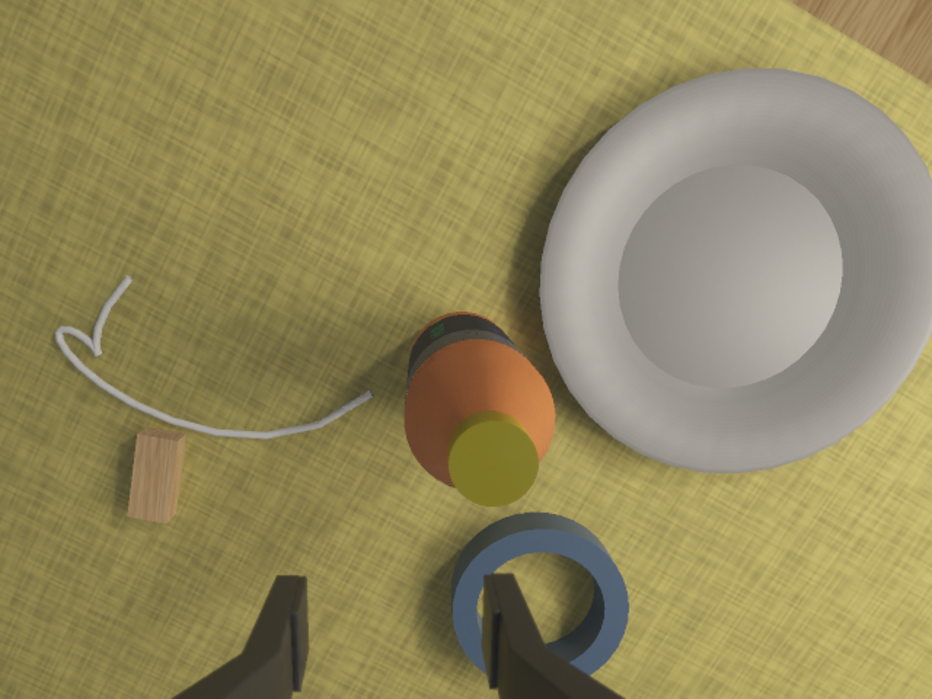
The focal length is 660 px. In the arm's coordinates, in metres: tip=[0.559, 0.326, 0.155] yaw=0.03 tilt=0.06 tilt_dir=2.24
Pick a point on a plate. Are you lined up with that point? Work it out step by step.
Plate: at (743, 270)
Spot straight below the gripper: (410, 385)
Error right in the image ≈ 0.189 m
Error up in the image ≈ 0.070 m
Image right, in the arm's axes = (cos(yaw), sin(yaw)) = (cos(0.03), sin(0.03)) = (1.000, 0.030)
Image up, in the arm's axes = (-sin(yaw), cos(yaw)) = (-0.030, 1.000)
Move = error right * image right + error up * image up = 0.189 * (1.000, 0.030) + 0.070 * (-0.030, 1.000) = (0.187, 0.076) m
Goal = tip + move = (0.559, 0.326) + (0.187, 0.076) = (0.746, 0.402) m
Distance to move = sqrt(0.187^2 + 0.076^2) = 0.202 m
Lined up (within 0.02 m)? 0.202 >= 0.02, so no
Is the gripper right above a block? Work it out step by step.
Block: at (156, 475)
Spot straight below the gripper: (410, 385)
Error right in the image ≈ -0.151 m
Error up in the image ≈ -0.053 m
Image right, in the arm's axes = (cos(yaw), sin(yaw)) = (cos(0.03), sin(0.03)) = (1.000, 0.030)
Image up, in the arm's axes = (-sin(yaw), cos(yaw)) = (-0.030, 1.000)
Move = error right * image right + error up * image up = -0.151 * (1.000, 0.030) + (-0.053) * (-0.030, 1.000) = (-0.149, -0.058) m
Goal = tip + move = (0.559, 0.326) + (-0.149, -0.058) = (0.410, 0.268) m
Distance to move = sqrt((-0.149)^2 + (-0.058)^2) = 0.160 m
Lined up (within 0.02 m)? 0.160 >= 0.02, so no
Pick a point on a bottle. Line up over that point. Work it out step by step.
Bottle: at (476, 398)
Spot straight below the gripper: (410, 385)
Error right in the image ≈ 0.026 m
Error up in the image ≈ 0.029 m
Image right, in the arm's axes = (cos(yaw), sin(yaw)) = (cos(0.03), sin(0.03)) = (1.000, 0.030)
Image up, in the arm's axes = (-sin(yaw), cos(yaw)) = (-0.030, 1.000)
Move = error right * image right + error up * image up = 0.026 * (1.000, 0.030) + 0.029 * (-0.030, 1.000) = (0.025, 0.030) m
Goal = tip + move = (0.559, 0.326) + (0.025, 0.030) = (0.584, 0.356) m
Distance to move = sqrt(0.025^2 + 0.030^2) = 0.039 m
Lined up to begin with (within 0.02 m)? 0.039 >= 0.02, so no
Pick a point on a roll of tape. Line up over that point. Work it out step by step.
Roll of tape: at (554, 538)
Spot straight below the gripper: (410, 385)
Error right in the image ≈ 0.085 m
Error up in the image ≈ -0.085 m
Image right, in the arm's axes = (cos(yaw), sin(yaw)) = (cos(0.03), sin(0.03)) = (1.000, 0.030)
Image up, in the arm's axes = (-sin(yaw), cos(yaw)) = (-0.030, 1.000)
Move = error right * image right + error up * image up = 0.085 * (1.000, 0.030) + (-0.085) * (-0.030, 1.000) = (0.088, -0.082) m
Goal = tip + move = (0.559, 0.326) + (0.088, -0.082) = (0.647, 0.244) m
Distance to move = sqrt(0.088^2 + (-0.082)^2) = 0.120 m
Lined up to begin with (within 0.02 m)? 0.120 >= 0.02, so no
